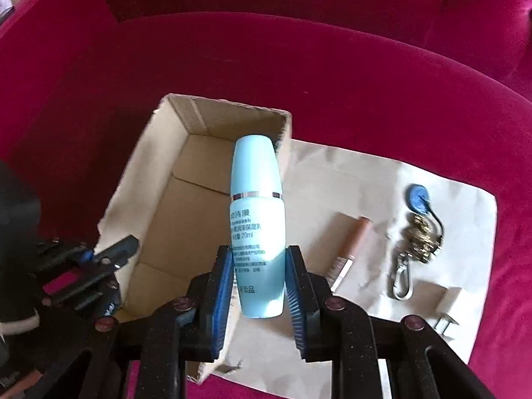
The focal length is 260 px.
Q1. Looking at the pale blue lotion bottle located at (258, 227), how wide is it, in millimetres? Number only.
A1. 26

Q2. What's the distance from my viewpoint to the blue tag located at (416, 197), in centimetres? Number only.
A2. 23

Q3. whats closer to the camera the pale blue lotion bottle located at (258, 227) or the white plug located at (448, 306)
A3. pale blue lotion bottle

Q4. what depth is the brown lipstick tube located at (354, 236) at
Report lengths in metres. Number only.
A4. 0.23

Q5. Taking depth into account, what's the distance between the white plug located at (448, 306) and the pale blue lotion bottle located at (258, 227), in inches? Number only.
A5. 9

